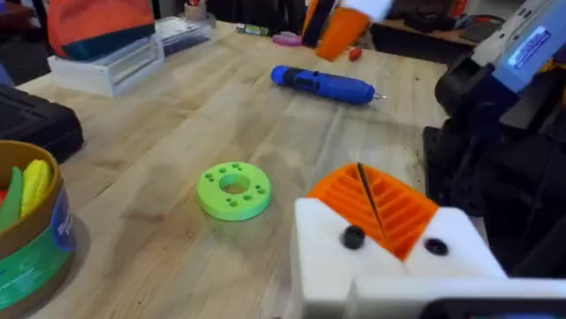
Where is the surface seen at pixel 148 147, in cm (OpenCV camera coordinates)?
(-18.9, -2.2, 46.1)

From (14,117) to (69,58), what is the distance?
20.5cm

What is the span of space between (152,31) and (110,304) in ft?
1.892

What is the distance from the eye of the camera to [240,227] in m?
0.361

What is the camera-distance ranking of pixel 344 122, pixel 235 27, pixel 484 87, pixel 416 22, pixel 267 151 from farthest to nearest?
pixel 416 22 > pixel 235 27 > pixel 344 122 > pixel 267 151 > pixel 484 87

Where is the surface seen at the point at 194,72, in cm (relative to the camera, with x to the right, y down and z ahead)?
(-18.3, -19.1, 68.0)

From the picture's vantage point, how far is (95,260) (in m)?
0.312

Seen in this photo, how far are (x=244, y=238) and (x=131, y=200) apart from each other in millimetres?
144

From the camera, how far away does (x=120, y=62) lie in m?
0.584

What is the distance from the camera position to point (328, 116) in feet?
1.910

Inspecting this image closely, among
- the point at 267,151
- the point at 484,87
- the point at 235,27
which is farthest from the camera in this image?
the point at 235,27

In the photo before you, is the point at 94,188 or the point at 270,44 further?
the point at 270,44

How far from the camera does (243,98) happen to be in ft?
1.986

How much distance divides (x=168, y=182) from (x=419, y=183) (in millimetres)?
341

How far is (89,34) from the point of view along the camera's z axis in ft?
1.779

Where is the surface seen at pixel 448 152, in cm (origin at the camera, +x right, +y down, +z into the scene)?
(23.5, -1.4, 45.0)

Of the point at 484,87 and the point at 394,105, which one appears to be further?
the point at 394,105

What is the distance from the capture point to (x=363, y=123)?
1.879ft

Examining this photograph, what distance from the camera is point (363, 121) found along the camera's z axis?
1.899ft

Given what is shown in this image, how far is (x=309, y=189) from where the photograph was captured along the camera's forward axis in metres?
0.423

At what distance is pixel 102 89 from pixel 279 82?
12.80 inches

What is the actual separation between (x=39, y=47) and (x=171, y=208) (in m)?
3.482
